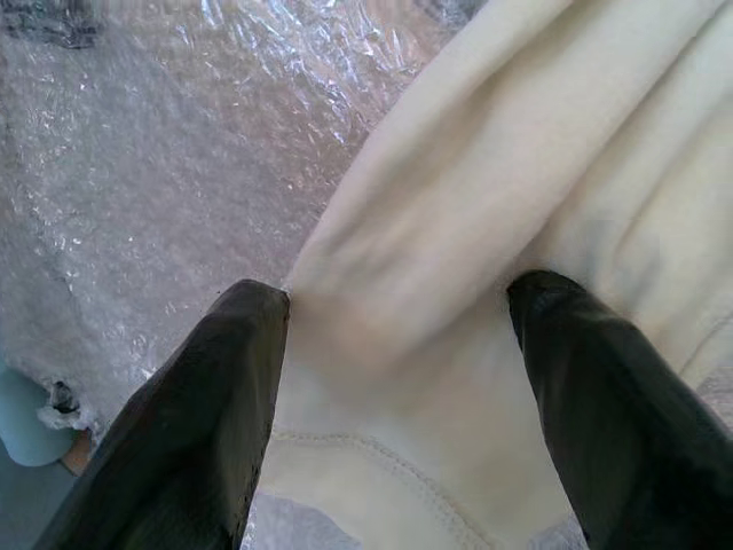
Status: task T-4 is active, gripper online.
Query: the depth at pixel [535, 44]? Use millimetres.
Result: 78 mm
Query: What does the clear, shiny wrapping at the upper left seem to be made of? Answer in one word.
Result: Plastic
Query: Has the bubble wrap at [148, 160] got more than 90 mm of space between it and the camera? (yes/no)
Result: Yes
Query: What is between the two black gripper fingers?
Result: It is a piece of cream-coloured fabric with a stitched hem.
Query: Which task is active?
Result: The active task is T-4.
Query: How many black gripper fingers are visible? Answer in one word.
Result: Two
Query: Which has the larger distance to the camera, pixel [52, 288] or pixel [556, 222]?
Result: Pixel [52, 288]
